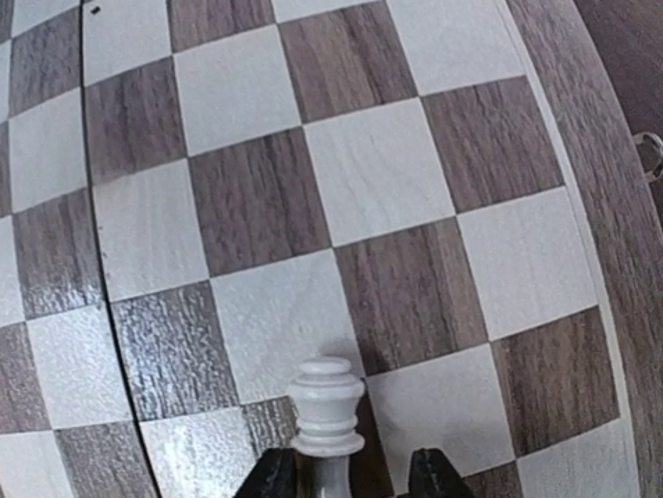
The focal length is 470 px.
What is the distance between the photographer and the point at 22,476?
107 mm

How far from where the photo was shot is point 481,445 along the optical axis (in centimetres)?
10.1

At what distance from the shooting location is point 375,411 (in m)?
0.104

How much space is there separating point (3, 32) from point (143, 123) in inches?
2.94

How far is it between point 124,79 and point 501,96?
100 mm

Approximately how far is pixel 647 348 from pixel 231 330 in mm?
104

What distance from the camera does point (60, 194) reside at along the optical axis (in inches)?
4.47

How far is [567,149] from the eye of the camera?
0.107m

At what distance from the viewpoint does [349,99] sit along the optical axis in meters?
0.111

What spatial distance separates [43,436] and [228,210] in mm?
83

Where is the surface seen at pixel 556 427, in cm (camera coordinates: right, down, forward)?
(5.4, 4.4, 10.0)

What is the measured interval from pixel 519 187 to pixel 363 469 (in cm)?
7.6

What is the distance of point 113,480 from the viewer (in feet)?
0.346

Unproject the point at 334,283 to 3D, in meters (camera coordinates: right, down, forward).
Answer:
(0.001, 0.008, 0.107)

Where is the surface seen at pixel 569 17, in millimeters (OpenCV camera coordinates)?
(67, -64, 110)

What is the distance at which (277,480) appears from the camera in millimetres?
82

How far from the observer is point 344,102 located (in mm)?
111

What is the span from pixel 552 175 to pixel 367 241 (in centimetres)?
4.9
